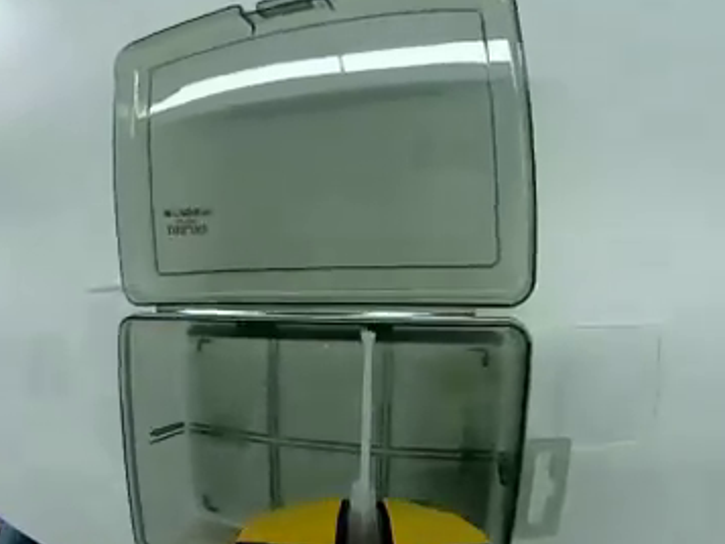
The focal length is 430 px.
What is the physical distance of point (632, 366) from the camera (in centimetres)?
15.9

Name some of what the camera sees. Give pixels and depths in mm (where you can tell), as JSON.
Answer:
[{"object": "thin divider", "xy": [364, 425]}, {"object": "open compartment box", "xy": [325, 445], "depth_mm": 184}]

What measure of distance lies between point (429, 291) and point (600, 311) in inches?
3.25

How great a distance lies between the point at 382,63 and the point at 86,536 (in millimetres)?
341

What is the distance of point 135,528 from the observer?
15.2 cm

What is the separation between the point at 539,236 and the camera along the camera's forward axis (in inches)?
6.90

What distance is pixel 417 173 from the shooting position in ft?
0.473

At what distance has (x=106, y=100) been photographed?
0.249m

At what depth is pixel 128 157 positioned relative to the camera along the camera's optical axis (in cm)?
16.4

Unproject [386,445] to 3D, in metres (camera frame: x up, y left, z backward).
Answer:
(-0.076, -0.011, -0.178)

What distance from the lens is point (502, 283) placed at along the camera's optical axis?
13.9 cm

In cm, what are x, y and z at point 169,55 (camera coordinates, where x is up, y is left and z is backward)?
(9.4, 8.0, -15.2)

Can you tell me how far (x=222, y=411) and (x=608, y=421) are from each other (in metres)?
0.184

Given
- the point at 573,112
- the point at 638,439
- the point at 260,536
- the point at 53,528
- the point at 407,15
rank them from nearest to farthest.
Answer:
1. the point at 260,536
2. the point at 407,15
3. the point at 638,439
4. the point at 573,112
5. the point at 53,528

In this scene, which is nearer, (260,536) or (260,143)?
(260,536)

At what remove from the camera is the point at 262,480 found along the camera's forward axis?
0.189m

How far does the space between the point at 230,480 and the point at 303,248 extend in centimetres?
12.8

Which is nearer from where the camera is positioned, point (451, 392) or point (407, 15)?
point (407, 15)
